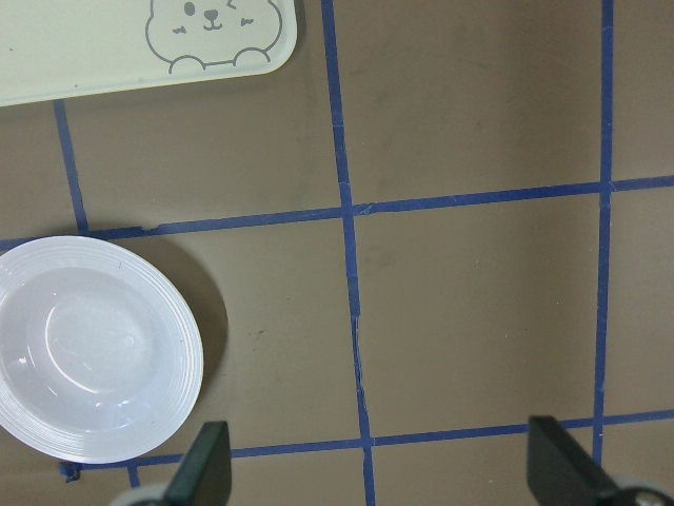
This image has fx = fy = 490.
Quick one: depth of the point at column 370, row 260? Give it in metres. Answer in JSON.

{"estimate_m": 0.464}

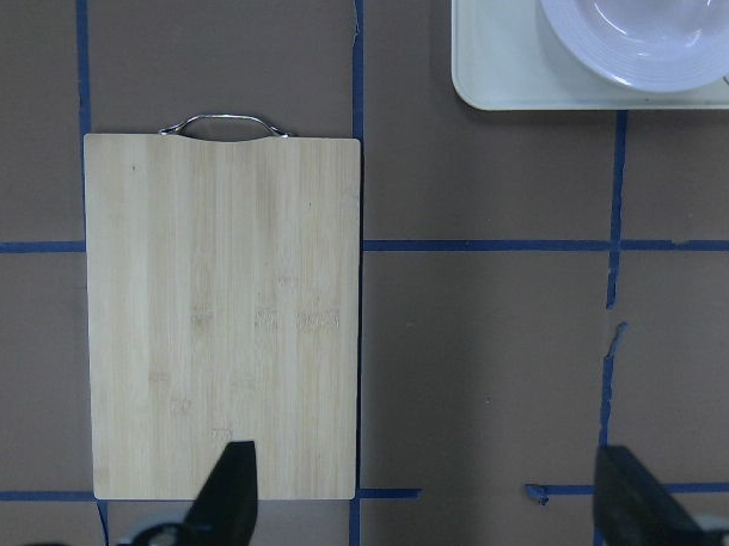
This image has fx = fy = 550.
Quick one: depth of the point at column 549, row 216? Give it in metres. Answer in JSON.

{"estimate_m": 0.516}

